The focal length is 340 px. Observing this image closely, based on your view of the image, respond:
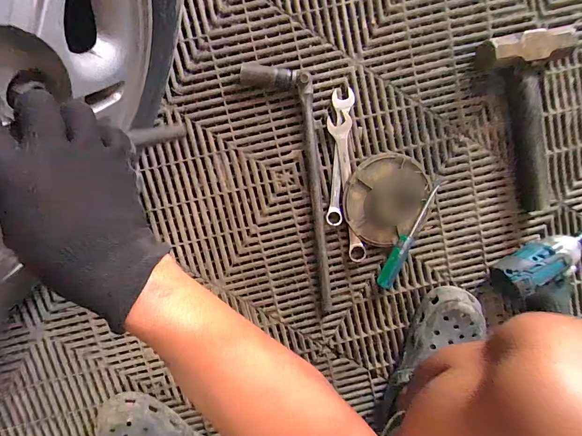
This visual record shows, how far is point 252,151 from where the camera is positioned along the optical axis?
50.8 cm

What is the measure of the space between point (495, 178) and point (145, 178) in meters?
0.544

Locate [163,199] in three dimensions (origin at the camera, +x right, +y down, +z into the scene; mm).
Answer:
(-193, -29, 509)

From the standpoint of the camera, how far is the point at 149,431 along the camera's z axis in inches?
19.61

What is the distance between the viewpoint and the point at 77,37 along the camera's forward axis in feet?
0.930

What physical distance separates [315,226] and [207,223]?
0.167 metres

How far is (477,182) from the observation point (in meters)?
0.531

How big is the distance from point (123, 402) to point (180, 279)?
0.403 metres

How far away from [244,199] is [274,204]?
1.84 inches

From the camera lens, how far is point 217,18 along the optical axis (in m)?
0.476

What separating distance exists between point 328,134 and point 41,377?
0.586 metres

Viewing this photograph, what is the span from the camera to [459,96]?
51.0 centimetres

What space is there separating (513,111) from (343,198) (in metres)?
0.275

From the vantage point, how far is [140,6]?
1.057ft

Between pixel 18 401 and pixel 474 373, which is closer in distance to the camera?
pixel 474 373

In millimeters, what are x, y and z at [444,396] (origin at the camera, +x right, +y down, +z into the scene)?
(102, 118, 221)

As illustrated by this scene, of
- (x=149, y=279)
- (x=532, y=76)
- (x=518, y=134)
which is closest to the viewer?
(x=149, y=279)

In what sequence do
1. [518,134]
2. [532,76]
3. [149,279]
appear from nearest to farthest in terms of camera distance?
1. [149,279]
2. [532,76]
3. [518,134]

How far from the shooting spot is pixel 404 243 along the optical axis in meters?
0.519

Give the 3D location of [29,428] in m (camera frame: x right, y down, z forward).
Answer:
(-0.420, 0.339, 0.539)

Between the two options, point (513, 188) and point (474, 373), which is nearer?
point (474, 373)

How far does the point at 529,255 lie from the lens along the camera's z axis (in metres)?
0.507

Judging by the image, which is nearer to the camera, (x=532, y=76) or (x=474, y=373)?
(x=474, y=373)
